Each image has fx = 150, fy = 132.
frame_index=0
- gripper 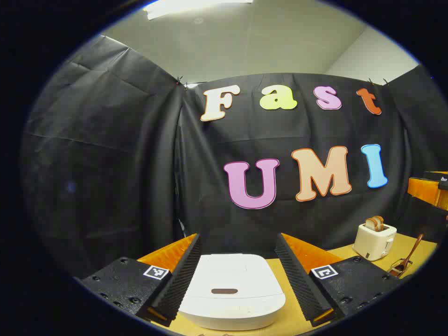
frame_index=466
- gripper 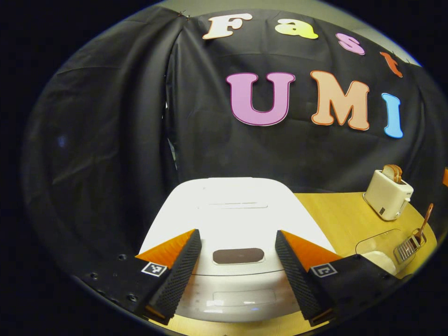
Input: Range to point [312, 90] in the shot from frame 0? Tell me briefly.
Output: 70.5 cm.
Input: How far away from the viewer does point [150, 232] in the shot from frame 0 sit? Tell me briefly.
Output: 59.6 cm, roughly.
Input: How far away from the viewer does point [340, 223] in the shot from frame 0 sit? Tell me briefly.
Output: 56.2 cm.
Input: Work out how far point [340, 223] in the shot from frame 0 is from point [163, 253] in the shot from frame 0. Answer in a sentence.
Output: My estimate is 85.0 cm.
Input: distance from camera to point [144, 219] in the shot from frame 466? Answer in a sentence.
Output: It's roughly 59.4 cm from the lens.
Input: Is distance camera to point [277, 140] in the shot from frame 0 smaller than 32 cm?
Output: nope
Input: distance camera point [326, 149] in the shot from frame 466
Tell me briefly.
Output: Approximately 56.6 cm.
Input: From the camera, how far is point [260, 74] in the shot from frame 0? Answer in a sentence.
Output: The depth is 85.9 cm.
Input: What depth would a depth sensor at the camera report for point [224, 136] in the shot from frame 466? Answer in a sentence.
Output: It's about 65.4 cm away.
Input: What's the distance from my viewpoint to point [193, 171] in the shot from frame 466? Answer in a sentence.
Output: Point [193, 171] in the shot from frame 466 sits about 73.3 cm away.
